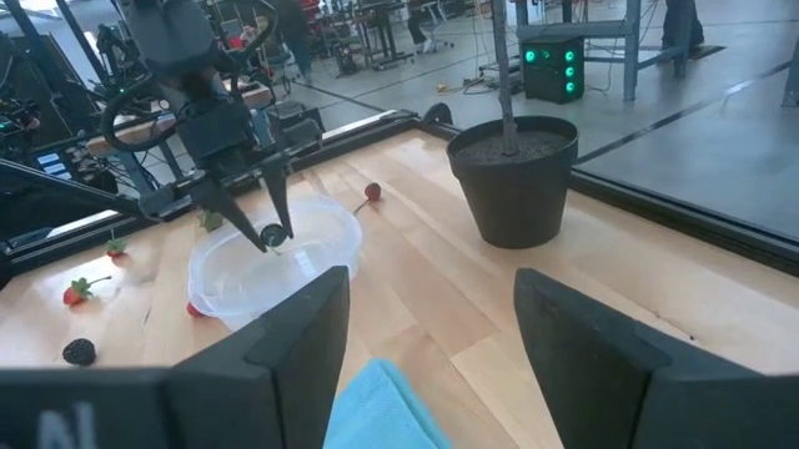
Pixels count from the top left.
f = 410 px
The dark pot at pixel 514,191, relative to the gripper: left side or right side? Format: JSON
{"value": "right"}
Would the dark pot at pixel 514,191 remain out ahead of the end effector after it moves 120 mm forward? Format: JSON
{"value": true}
